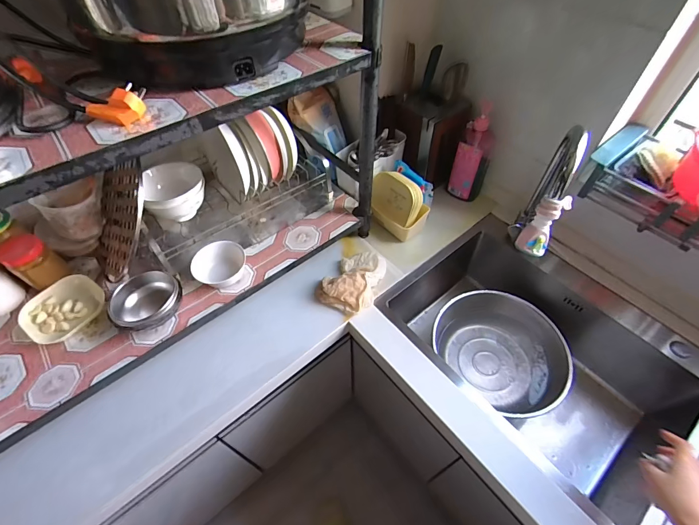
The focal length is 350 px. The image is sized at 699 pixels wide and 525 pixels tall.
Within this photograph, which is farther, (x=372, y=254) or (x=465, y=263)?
(x=465, y=263)

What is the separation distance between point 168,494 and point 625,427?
1.195 m

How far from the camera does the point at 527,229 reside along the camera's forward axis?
2.093 ft

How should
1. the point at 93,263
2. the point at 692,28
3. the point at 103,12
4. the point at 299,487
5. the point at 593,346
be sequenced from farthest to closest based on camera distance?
the point at 299,487
the point at 593,346
the point at 93,263
the point at 692,28
the point at 103,12

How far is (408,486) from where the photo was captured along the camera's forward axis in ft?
4.323

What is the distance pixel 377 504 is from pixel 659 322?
3.777ft

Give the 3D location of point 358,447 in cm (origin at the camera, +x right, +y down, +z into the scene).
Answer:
(3.6, 75.5, 144.2)

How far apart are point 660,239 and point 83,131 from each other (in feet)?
3.224

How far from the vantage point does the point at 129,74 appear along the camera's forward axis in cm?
51.1

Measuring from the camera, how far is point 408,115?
3.048 feet

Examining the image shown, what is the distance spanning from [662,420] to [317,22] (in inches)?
44.33

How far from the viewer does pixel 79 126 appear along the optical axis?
0.440 meters

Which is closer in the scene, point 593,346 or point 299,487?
point 593,346

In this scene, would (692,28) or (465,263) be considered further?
(465,263)

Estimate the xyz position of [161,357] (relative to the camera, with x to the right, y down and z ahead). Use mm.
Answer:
(-374, 190, 704)

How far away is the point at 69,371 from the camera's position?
63.1 centimetres

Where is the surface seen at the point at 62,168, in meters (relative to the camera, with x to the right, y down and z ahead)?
(-0.320, -0.105, 0.395)

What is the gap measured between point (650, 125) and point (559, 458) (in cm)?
77.2

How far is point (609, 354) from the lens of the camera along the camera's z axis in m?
0.867

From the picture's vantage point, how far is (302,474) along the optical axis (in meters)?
1.305

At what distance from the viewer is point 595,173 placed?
729 mm

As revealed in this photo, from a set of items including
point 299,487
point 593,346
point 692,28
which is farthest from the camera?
point 299,487

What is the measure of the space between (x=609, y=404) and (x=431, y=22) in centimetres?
106.6
